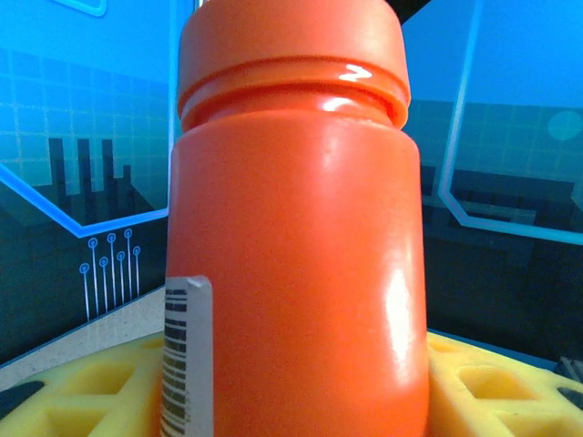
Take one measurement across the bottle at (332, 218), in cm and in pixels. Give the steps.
Physical size ≈ 4.4 cm
Edge pixels: (169, 218), (421, 218)
Apparent size = 421 - 169 = 252 px
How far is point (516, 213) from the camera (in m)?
0.581
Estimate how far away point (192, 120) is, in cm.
6.7
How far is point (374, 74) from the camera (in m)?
0.060
